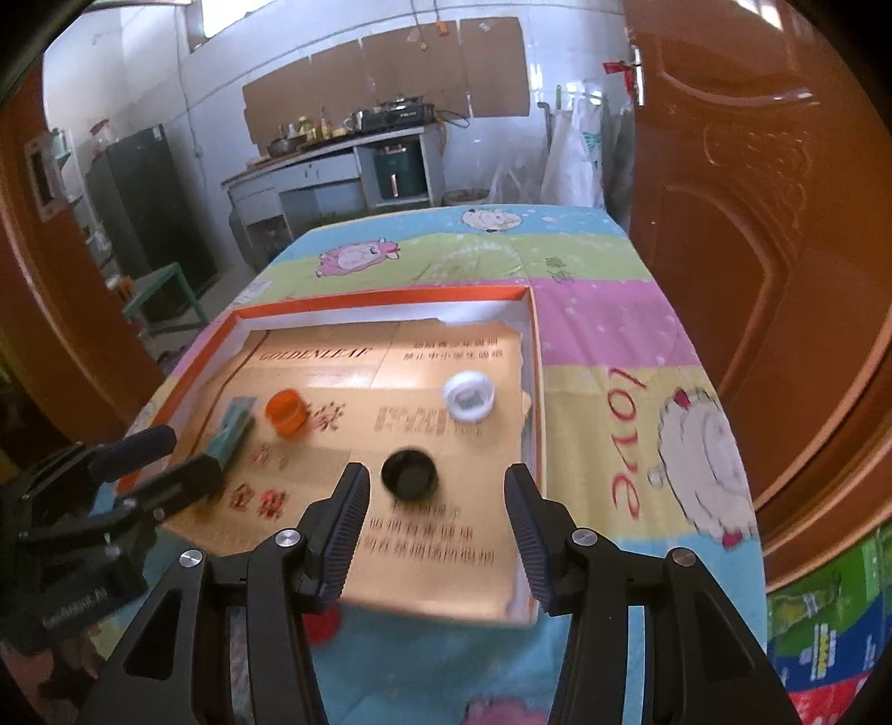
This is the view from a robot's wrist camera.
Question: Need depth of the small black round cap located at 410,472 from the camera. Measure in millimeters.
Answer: Around 179 mm.

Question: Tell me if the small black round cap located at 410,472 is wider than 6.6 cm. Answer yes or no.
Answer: No.

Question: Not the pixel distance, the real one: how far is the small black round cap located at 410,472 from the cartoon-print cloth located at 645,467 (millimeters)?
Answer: roughly 137 mm

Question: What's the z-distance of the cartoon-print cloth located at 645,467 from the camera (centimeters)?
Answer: The cartoon-print cloth located at 645,467 sits about 17.2 cm away.

